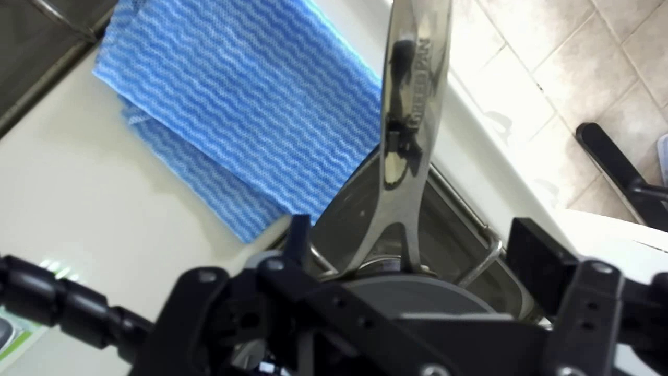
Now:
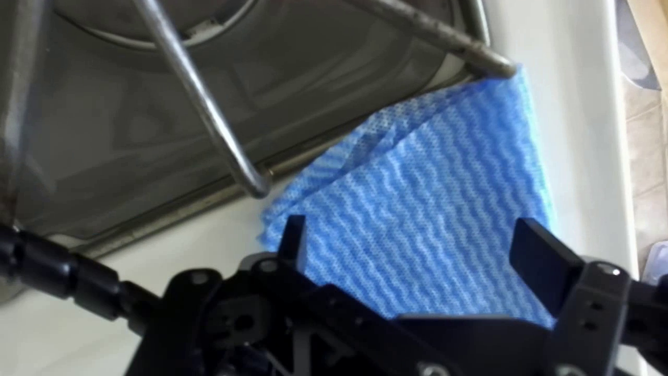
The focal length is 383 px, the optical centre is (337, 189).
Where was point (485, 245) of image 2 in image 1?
[274, 44]
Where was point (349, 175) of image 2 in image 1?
[141, 11]
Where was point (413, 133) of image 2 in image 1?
out of view
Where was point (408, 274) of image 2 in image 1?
[229, 85]
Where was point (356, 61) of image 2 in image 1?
out of view
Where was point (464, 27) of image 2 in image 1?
out of view
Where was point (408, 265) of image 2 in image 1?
[225, 77]
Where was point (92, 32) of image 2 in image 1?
out of view
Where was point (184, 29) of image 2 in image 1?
out of view
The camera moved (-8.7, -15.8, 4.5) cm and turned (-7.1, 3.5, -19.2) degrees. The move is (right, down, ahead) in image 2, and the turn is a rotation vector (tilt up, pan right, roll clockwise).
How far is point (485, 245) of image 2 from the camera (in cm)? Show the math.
In image 1: (274, 44)
Lens distortion: small
With the camera's turn undone = (274, 44) rotated by (7.1, -3.5, 19.2) degrees = (309, -32)
Shift in y = -32 − 245 = -277 px
Pixels from centre = -32 − 189 = -221 px
Depth = (focal length × move down − pixels from centre × move ahead) ÷ shift = (383 × (-15.8) − (-221) × 4.5) ÷ (-277) = (-6051.4 − (-994.5)) ÷ (-277) = -5056.9 ÷ (-277) = 18.3 cm
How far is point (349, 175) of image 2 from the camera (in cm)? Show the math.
In image 1: (141, 11)
Lens distortion: small
With the camera's turn undone = (141, 11) rotated by (7.1, -3.5, 19.2) degrees = (180, -124)
Shift in y = -124 − 175 = -299 px
Pixels from centre = -124 − 189 = -313 px
Depth = (focal length × move down − pixels from centre × move ahead) ÷ shift = (383 × (-15.8) − (-313) × 4.5) ÷ (-299) = (-6051.4 − (-1408.5)) ÷ (-299) = -4642.9 ÷ (-299) = 15.5 cm
